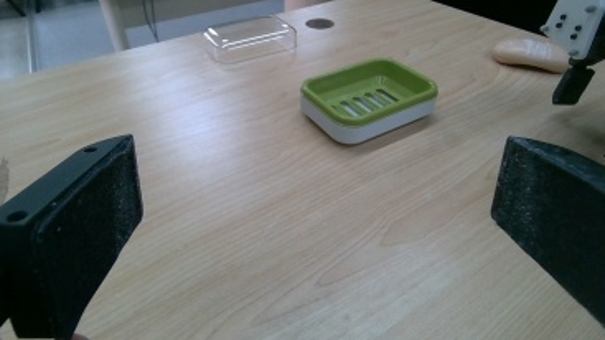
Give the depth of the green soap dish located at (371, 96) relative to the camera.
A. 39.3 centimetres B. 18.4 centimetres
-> A.
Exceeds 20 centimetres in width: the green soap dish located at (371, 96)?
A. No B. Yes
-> A.
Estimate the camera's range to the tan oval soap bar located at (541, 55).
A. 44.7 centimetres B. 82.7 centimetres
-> A.
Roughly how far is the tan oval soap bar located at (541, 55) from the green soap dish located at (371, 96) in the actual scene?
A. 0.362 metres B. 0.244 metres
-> B.
